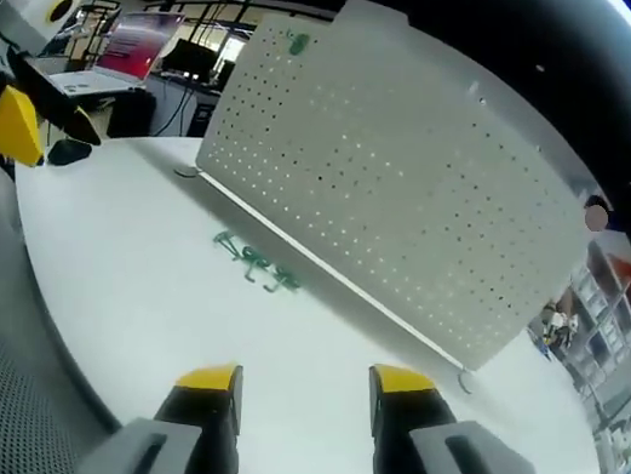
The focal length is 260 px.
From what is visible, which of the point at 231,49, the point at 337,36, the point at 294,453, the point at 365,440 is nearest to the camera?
the point at 294,453

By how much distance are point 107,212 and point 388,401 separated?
14.93 inches

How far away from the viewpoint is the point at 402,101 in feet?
1.064

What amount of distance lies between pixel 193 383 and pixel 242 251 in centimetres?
28.9

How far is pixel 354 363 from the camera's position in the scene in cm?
29.0

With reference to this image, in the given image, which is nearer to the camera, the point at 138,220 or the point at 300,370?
the point at 300,370

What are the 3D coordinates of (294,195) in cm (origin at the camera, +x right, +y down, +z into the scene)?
(-3.4, -7.0, 42.9)

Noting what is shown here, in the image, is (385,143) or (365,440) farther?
(385,143)

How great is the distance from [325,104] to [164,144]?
43.1 cm

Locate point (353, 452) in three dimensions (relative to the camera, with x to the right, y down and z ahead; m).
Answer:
(0.040, 0.208, 0.181)

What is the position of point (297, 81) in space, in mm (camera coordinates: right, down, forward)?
(-27, -260, 372)

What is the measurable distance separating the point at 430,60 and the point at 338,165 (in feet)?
0.756

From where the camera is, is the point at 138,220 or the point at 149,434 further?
the point at 138,220

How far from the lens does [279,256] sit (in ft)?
1.324

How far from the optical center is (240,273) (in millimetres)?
325

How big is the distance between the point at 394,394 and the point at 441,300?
1.165ft

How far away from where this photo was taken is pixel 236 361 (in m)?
0.216

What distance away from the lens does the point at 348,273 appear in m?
0.428

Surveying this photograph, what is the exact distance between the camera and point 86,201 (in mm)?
255

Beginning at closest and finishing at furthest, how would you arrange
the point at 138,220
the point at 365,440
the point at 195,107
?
the point at 365,440
the point at 138,220
the point at 195,107

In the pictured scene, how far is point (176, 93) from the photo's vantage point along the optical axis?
6.023ft

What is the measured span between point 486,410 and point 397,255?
1.161 feet

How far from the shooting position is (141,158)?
429mm
